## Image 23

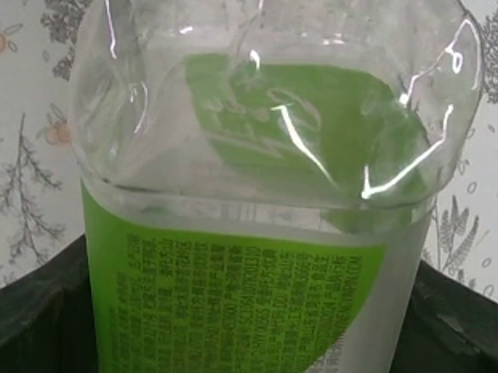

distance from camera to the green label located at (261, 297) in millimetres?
84 mm

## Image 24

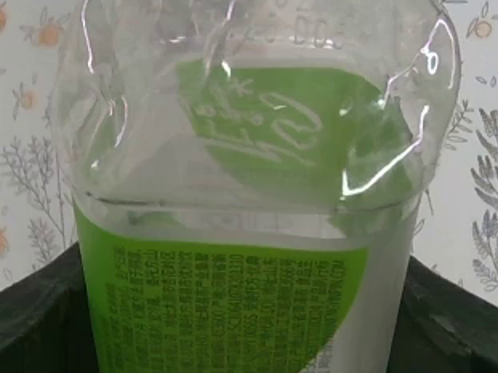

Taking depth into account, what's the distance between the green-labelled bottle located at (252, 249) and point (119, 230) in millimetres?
17 mm

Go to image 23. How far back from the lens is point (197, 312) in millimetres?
86 mm

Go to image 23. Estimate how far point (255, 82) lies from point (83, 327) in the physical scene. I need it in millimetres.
51 mm

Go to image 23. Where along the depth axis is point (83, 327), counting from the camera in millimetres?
101 mm

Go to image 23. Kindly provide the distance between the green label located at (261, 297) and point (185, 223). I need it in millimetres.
15 mm

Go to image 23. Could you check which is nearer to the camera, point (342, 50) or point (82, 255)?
point (342, 50)

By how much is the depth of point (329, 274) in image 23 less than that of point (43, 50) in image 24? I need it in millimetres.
294 mm

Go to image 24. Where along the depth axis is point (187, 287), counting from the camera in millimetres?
83 mm

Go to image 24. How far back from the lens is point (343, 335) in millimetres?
89 mm

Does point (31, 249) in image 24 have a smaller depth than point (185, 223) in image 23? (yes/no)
no

